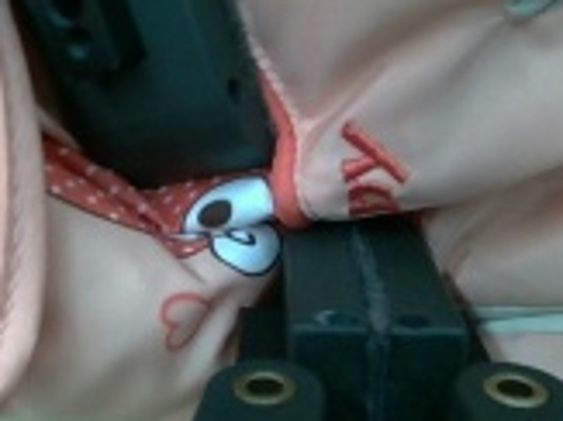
true distance the spot at 164,77 to the printed label at 229,226 (cm) = 2.2
depth to the spot at 212,43 (cm) = 7.4
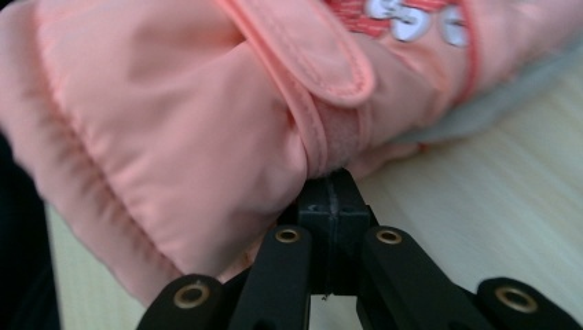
true distance the cuff strap at 329,138 to the spot at 491,26 (cm) = 7.0
depth to the cuff strap at 329,138 (cm) = 8.6
